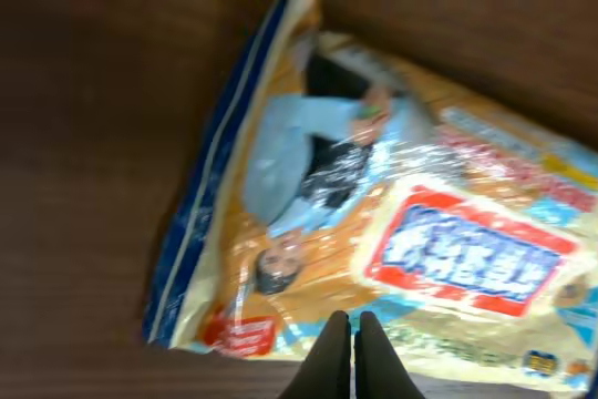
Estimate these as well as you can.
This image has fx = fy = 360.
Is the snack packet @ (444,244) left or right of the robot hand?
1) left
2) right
2
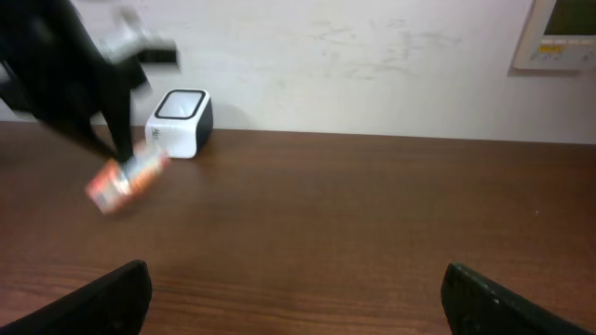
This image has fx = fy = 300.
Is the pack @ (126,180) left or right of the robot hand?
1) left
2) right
1
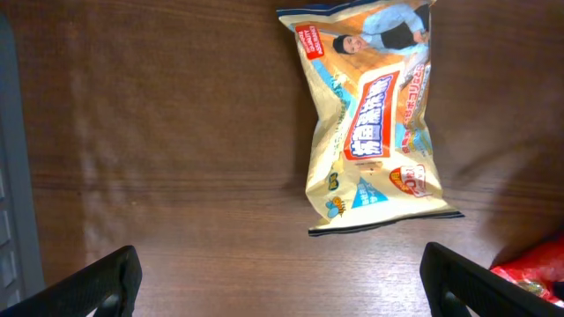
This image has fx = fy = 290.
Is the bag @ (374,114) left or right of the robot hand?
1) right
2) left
1
